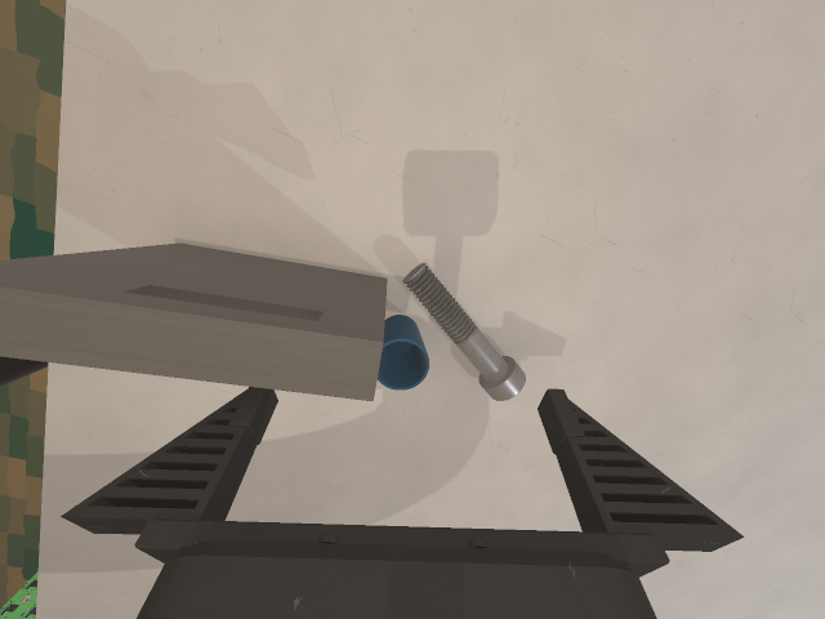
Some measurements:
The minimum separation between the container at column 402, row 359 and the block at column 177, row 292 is 0.7 centimetres.
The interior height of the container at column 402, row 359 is 4.7 centimetres.
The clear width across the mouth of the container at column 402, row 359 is 3.0 centimetres.
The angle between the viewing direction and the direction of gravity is 17°.
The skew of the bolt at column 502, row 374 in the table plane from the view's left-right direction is 51°.
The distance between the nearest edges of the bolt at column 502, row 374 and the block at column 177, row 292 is 1.0 centimetres.
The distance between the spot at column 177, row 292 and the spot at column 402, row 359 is 13.7 centimetres.
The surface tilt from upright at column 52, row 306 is 90°.
